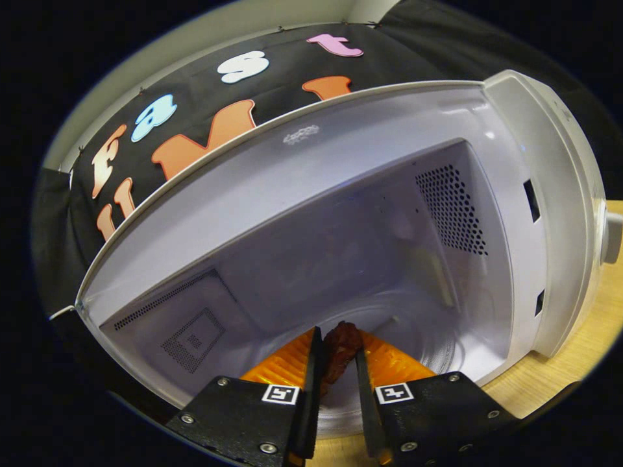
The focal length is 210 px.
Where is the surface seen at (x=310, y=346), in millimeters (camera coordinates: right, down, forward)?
(-2, 75, 105)

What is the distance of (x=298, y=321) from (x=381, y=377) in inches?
8.85

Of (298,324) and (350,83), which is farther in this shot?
(350,83)

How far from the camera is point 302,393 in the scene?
0.189 feet

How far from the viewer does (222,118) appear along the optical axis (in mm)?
456

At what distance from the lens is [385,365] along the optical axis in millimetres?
74

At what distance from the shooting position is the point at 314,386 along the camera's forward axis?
0.217 ft

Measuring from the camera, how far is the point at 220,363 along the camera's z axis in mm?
184

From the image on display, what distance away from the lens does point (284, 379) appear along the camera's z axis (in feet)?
0.226

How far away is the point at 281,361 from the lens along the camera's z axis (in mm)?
86

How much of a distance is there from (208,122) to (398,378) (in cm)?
67.4

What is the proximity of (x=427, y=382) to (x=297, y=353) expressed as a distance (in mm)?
70

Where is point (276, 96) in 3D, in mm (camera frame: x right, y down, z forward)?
(-112, -438, 455)

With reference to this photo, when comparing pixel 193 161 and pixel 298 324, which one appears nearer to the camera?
pixel 298 324

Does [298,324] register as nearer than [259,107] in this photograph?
Yes

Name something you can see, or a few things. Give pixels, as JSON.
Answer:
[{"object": "knob", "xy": [610, 237]}]

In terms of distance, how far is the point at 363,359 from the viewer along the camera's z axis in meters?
0.086

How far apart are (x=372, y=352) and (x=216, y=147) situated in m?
0.573
